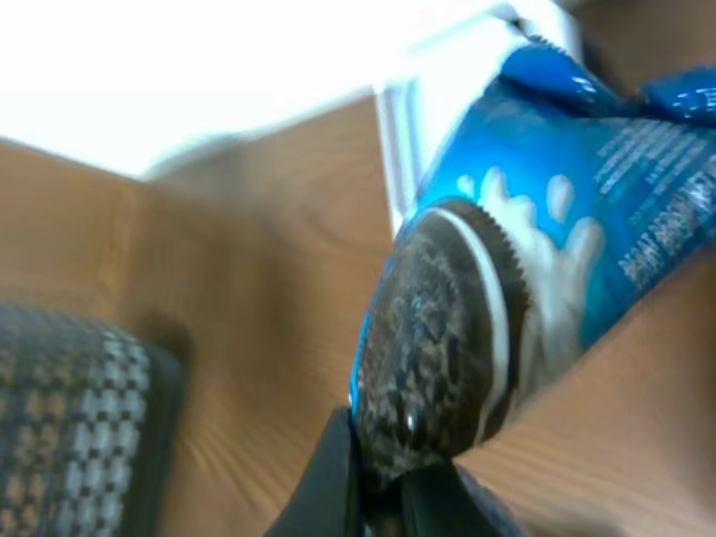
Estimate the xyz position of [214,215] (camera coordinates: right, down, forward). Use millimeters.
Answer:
(-173, -64, 584)

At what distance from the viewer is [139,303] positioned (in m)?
0.72

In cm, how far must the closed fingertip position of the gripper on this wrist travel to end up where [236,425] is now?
38.2

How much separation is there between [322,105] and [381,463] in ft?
1.36

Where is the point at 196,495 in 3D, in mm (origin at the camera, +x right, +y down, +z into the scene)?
(-158, 222, 473)

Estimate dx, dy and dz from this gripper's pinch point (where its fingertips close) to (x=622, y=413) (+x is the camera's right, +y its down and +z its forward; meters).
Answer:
(0.112, 0.028, 0.109)

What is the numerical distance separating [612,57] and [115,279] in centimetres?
83.0

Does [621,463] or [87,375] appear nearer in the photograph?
[621,463]

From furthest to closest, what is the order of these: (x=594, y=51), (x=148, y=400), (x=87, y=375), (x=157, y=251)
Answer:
(x=157, y=251) > (x=148, y=400) > (x=87, y=375) > (x=594, y=51)

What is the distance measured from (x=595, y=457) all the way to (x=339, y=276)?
21.7cm

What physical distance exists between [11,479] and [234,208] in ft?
1.07

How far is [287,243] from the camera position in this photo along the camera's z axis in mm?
441

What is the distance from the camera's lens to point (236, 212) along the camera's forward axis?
0.54m

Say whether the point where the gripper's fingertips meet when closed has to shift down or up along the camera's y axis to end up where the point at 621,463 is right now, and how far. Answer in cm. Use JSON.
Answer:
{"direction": "down", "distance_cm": 4.8}

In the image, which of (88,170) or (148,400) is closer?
(148,400)

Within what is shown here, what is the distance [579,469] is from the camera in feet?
0.70

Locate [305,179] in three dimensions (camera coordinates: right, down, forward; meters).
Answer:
(-0.048, -0.081, 0.442)

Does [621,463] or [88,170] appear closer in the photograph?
[621,463]

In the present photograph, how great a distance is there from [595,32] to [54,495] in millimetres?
565

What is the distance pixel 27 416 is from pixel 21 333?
77 mm

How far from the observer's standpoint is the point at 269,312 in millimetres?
442

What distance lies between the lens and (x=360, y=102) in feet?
1.31

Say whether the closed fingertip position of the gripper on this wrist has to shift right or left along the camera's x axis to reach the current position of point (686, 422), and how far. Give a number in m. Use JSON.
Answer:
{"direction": "right", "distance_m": 0.128}

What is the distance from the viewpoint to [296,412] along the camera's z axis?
37.9cm

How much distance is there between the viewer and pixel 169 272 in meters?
0.66

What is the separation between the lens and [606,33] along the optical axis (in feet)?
0.81

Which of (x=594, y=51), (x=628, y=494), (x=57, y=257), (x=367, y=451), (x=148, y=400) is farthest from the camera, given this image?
(x=57, y=257)
